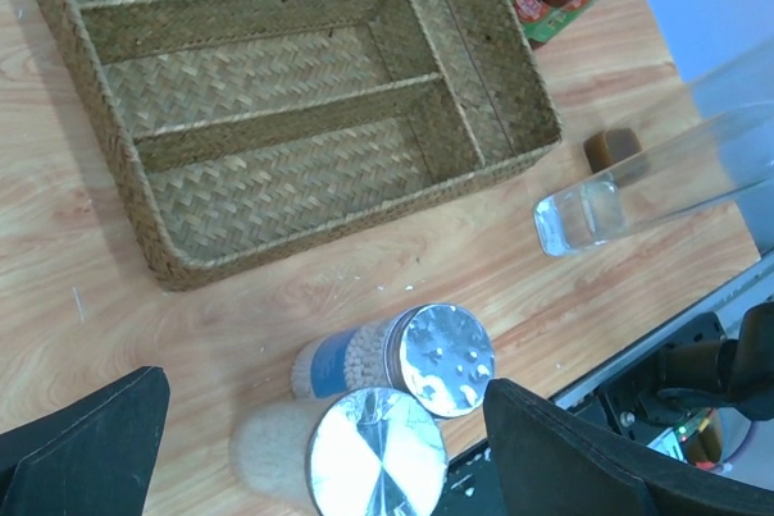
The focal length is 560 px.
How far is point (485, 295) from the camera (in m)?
0.48
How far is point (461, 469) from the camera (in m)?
0.44
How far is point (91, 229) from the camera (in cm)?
35.9
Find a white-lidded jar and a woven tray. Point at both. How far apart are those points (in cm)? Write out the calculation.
White-lidded jar: pixel (344, 455), depth ≈ 23.6 cm
Woven tray: pixel (297, 118), depth ≈ 38.9 cm
Difference across the image ≈ 20.0 cm
Depth difference = 38.9 - 23.6 = 15.3 cm
Straight-line distance = √(difference across the image² + depth difference²) = √(20.0² + 15.3²) = 25.2 cm
